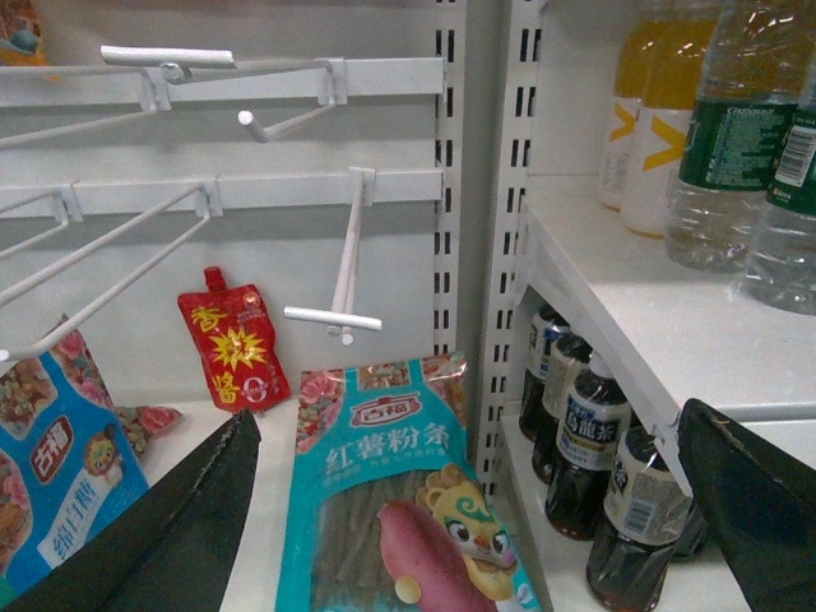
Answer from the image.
Compared with the jaws, the snack bags @ (397, 499) are off to the left.
Moving straight along its axis, the tool tip reaches the level of the snack bags @ (397, 499) after 222 millimeters.
Viewed through the wrist-mounted camera, the snack bags @ (397, 499) are displaced vertically from the gripper's boresight by 286 millimeters down.
